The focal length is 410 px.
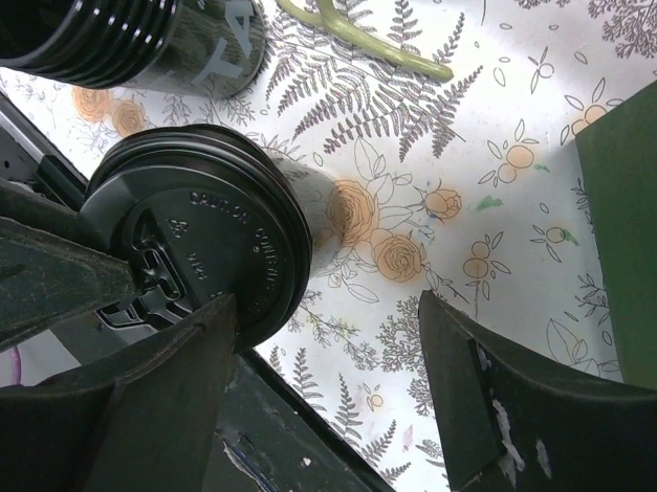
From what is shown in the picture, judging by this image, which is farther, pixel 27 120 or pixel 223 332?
pixel 27 120

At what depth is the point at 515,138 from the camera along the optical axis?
205 mm

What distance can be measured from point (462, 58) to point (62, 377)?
21.5 cm

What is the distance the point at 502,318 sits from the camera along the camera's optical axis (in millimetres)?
219

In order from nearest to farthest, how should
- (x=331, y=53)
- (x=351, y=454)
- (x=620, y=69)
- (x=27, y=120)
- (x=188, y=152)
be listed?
(x=188, y=152) → (x=620, y=69) → (x=331, y=53) → (x=351, y=454) → (x=27, y=120)

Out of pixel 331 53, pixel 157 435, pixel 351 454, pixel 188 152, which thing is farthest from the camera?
pixel 351 454

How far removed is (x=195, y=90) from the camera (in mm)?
221

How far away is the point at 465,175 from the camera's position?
0.216 m

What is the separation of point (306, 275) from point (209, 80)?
0.129 metres

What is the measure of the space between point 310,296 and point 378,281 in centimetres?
4.6

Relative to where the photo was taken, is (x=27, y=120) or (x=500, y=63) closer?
(x=500, y=63)

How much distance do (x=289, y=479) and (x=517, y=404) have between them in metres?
0.263

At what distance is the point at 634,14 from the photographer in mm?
182

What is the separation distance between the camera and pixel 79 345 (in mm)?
347

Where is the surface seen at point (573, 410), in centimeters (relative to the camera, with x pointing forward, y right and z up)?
(5.5, 3.3, -2.2)

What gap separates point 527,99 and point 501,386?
0.560 feet

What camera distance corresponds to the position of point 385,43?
21.2 centimetres

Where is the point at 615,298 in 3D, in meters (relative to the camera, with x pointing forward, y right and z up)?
(0.182, 0.129, -0.024)

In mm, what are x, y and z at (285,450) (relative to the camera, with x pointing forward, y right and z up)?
(286, -30, -144)

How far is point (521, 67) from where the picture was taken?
0.657ft

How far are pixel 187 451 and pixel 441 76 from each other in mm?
199

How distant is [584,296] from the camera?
0.666 feet
